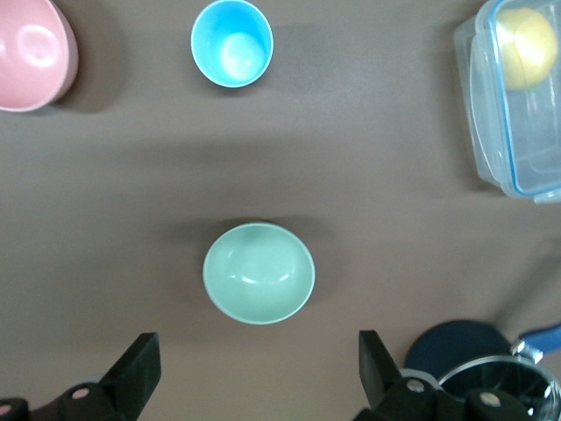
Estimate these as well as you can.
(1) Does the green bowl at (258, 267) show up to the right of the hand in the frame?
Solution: no
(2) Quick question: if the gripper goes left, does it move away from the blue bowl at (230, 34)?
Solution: no
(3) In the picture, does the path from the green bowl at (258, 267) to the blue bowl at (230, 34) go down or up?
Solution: up
